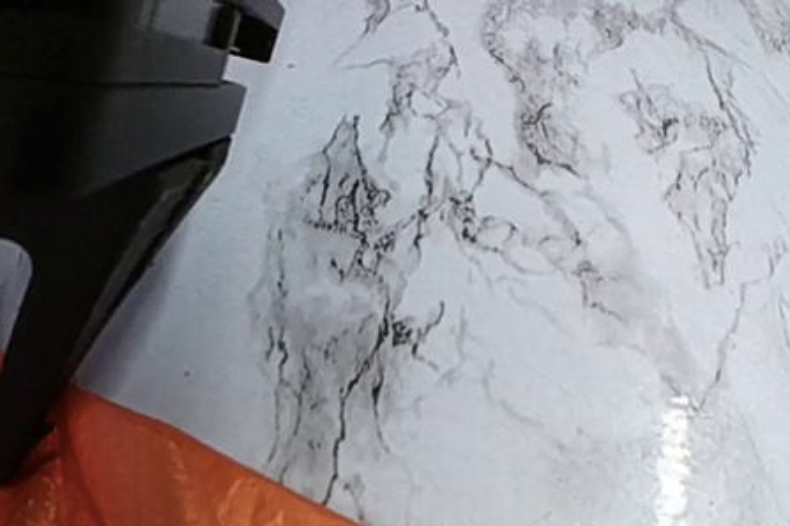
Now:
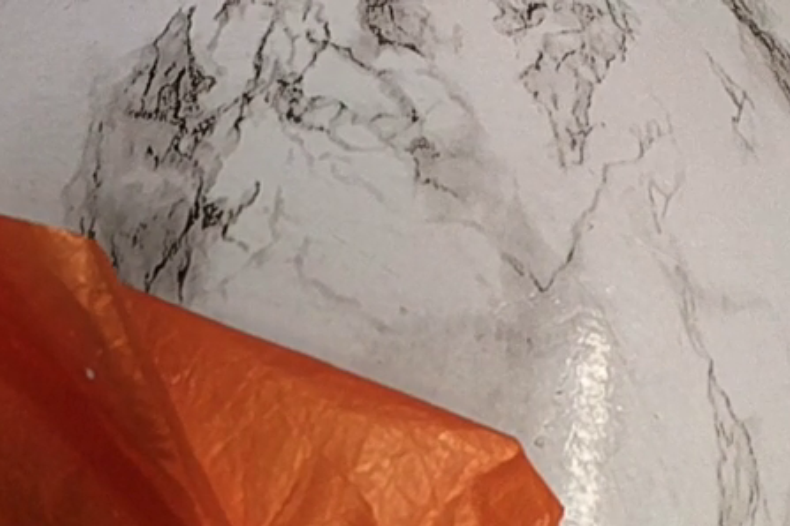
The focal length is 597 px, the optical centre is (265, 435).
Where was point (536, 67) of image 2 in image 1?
[677, 187]
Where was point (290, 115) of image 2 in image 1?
[466, 235]
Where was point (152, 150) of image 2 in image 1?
[336, 263]
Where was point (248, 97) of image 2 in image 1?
[424, 215]
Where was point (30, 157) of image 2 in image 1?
[209, 260]
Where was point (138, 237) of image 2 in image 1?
[330, 351]
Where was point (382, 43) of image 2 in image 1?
[541, 162]
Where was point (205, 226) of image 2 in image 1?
[396, 344]
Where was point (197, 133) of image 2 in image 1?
[378, 248]
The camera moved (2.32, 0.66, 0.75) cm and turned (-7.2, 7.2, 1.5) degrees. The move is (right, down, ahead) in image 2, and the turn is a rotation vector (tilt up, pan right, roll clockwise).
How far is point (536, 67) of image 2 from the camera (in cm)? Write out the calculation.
In image 1: (677, 187)
Lens distortion: too large to triangulate
Depth by eye ≈ 11.3 cm
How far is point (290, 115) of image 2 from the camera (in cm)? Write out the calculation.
In image 1: (466, 235)
Lens distortion: too large to triangulate
Depth by eye ≈ 11.6 cm
